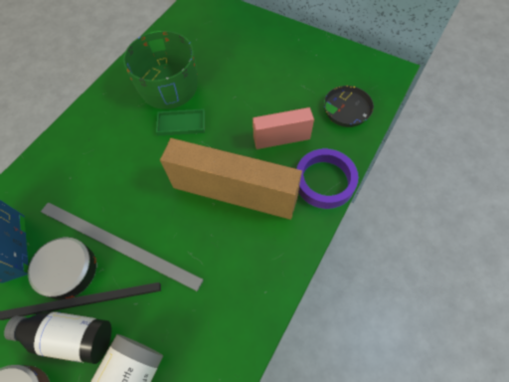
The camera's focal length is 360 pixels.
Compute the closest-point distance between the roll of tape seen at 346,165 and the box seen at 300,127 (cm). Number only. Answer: 3.8
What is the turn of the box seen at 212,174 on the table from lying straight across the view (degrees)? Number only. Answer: 17
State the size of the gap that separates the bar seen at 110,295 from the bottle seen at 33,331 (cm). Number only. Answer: 0.9
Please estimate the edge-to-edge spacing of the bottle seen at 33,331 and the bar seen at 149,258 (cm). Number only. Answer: 9.0
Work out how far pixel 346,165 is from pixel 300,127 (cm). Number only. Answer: 9.8
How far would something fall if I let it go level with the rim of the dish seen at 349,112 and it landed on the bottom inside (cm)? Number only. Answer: 1.2
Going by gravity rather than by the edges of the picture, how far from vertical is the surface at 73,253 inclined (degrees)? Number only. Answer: 90
